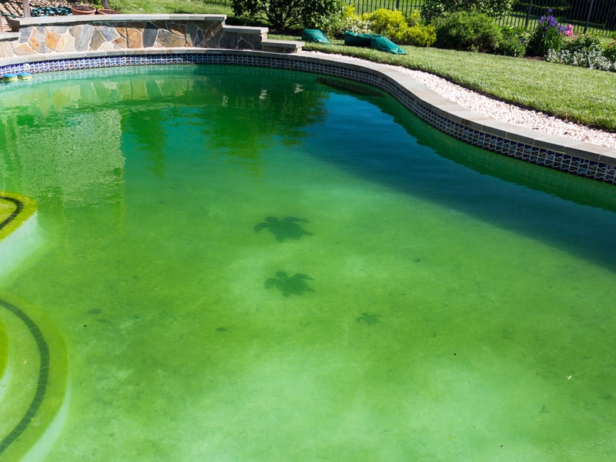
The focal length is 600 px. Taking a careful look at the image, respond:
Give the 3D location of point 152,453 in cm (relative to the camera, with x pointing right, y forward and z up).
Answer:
(-83, 315, -119)

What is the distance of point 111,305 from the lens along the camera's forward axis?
14.4 ft

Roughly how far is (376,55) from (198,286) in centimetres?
965

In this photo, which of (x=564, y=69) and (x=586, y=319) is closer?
(x=586, y=319)

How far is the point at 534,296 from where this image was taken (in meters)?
4.93

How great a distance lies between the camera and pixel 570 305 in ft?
15.9

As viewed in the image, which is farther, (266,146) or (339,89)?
(339,89)

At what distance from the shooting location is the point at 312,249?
18.0 feet

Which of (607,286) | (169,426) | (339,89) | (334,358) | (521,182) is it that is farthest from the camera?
(339,89)

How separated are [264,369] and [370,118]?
696 cm

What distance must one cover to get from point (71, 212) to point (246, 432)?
11.4 ft

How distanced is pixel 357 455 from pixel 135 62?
12466mm

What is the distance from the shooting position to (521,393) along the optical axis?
383 centimetres

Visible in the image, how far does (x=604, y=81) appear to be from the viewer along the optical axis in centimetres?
1149

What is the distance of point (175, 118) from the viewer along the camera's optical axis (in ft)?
31.4

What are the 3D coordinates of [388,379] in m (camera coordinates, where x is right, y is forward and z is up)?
(0.50, 3.86, -0.94)

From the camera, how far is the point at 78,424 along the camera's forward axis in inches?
129

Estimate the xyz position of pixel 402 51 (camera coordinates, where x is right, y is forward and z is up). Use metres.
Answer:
(2.13, 13.95, 4.08)

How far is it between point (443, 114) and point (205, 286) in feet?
18.1

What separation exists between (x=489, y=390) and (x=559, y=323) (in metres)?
1.10

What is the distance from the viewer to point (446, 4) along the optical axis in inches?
669

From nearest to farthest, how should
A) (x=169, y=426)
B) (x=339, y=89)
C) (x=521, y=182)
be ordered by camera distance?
(x=169, y=426) < (x=521, y=182) < (x=339, y=89)

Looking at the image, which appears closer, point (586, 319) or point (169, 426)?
point (169, 426)
